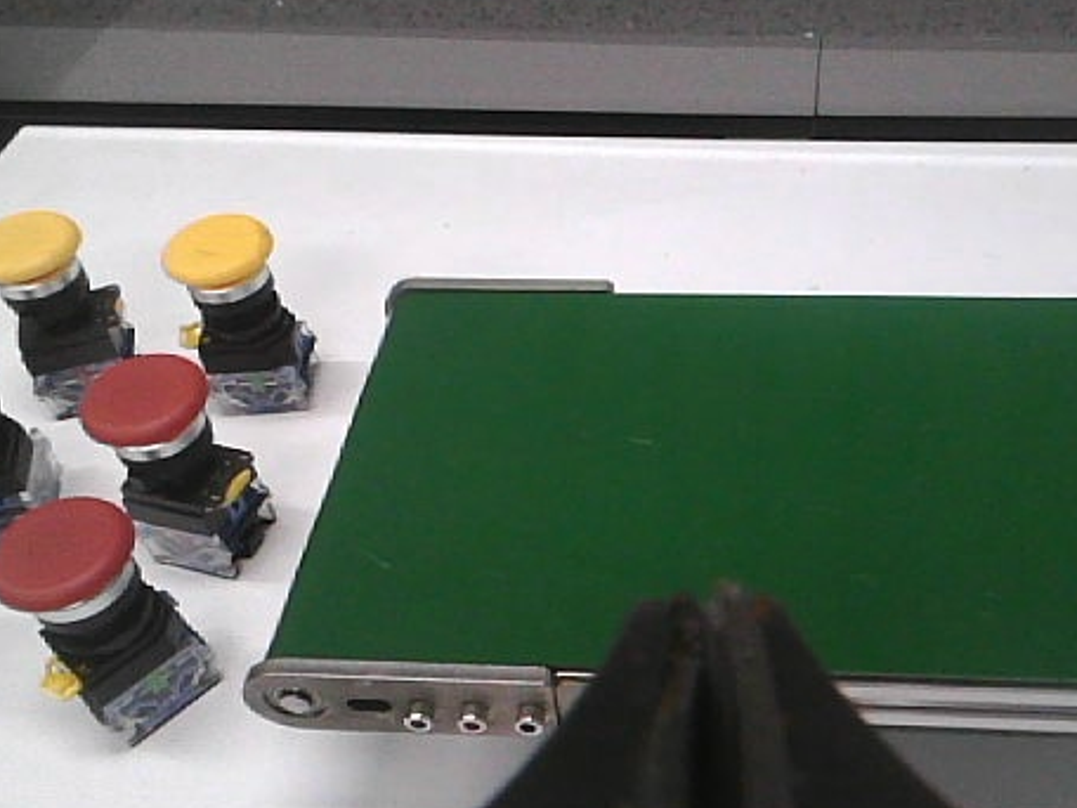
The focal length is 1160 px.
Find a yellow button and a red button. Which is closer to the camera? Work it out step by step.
Yellow button: pixel (213, 253), depth ~ 41.1 cm
Red button: pixel (62, 554), depth ~ 32.0 cm
Depths: 32.0 < 41.1
Closer to the camera: red button
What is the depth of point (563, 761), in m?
0.080
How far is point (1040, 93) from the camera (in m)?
0.568
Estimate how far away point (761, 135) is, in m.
0.592
